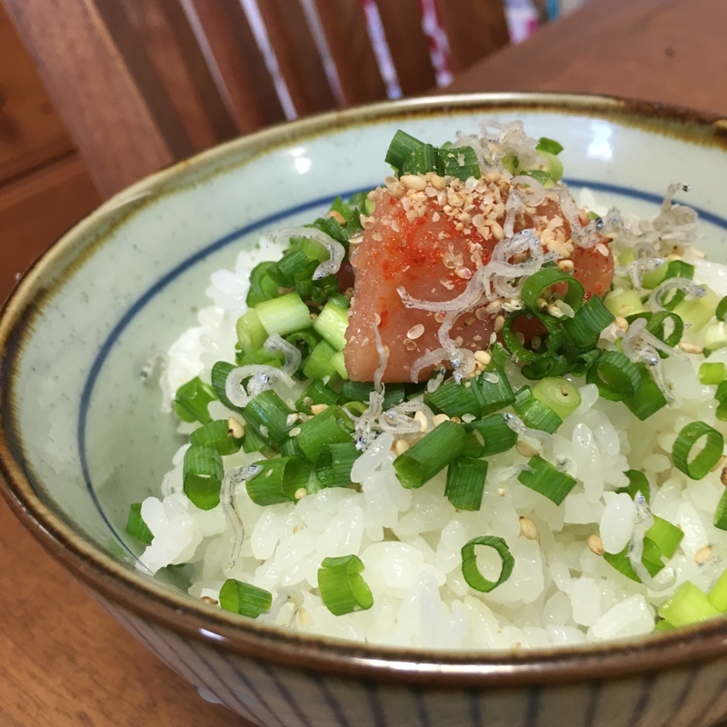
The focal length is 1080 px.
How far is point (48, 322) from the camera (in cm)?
17.1
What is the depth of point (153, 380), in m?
0.191
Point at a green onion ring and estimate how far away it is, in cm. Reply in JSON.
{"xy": [474, 570], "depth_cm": 14.5}
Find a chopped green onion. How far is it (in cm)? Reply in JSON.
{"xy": [430, 454], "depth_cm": 14.7}
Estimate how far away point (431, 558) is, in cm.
15.3
